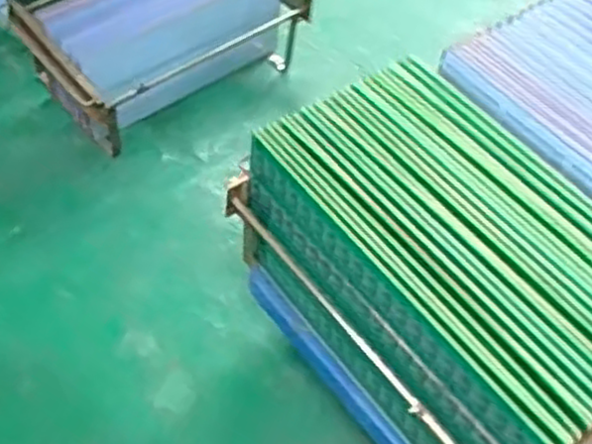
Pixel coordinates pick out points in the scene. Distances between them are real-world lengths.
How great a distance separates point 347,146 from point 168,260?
587 millimetres

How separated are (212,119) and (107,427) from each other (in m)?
0.877

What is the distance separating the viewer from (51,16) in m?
1.697

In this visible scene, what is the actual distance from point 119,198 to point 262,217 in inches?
20.78

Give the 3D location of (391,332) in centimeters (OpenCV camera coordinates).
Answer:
(13.7, 15.9, 109.8)

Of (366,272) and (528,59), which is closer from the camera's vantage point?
(366,272)

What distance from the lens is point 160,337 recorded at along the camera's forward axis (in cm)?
151.6

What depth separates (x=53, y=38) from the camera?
1.686 meters

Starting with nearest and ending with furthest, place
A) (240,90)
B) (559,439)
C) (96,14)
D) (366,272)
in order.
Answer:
1. (559,439)
2. (366,272)
3. (96,14)
4. (240,90)

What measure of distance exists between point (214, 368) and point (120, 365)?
18.7cm

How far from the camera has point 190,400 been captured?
146.9 cm

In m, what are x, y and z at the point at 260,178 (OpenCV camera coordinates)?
(-0.058, -0.070, 1.217)

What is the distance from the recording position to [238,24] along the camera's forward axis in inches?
72.08

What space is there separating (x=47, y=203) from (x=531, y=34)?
1.039 metres

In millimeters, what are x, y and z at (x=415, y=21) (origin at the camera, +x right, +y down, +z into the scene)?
(337, -566, 2134)

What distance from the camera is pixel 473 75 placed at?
1.338 metres

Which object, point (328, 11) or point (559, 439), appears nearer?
point (559, 439)

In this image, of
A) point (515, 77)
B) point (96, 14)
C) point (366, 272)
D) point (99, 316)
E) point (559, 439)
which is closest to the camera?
point (559, 439)

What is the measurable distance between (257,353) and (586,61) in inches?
32.34

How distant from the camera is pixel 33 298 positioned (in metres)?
1.497

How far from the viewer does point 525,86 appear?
1.348 meters

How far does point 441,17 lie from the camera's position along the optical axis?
2172 mm

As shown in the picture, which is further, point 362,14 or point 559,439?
point 362,14
